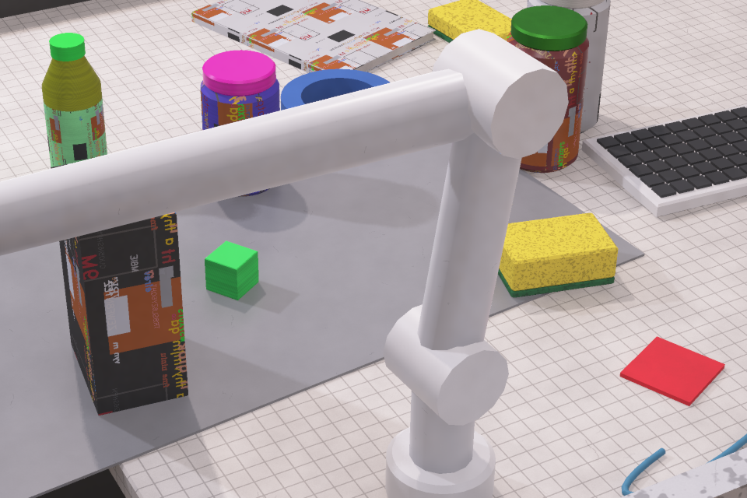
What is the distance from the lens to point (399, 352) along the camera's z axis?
3.308 feet

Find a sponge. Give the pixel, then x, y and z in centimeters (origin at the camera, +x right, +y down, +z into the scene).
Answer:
(556,255), at (14.9, 0.5, 125.8)

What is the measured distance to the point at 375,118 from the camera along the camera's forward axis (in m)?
0.91

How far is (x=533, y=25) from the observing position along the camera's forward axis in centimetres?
137.8

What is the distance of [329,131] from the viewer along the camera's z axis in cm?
90.9

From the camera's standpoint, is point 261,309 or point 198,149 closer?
point 198,149

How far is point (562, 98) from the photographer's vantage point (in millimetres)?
912

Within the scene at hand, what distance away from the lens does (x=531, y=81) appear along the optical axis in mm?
891

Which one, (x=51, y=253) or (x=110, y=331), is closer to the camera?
(x=110, y=331)

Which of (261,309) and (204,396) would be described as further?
(261,309)

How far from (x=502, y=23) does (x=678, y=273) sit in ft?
1.48

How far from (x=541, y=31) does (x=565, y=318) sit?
275 mm

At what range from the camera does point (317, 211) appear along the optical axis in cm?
137.7

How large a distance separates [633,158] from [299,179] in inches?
22.91

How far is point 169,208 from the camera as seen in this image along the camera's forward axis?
92.6 centimetres

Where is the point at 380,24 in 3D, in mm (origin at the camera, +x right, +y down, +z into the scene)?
(7, -243, 1681)

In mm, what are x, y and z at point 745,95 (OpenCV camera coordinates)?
(379, -157, 1579)

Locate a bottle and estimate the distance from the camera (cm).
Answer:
[72,103], 134.8 cm

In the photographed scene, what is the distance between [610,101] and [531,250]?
355mm
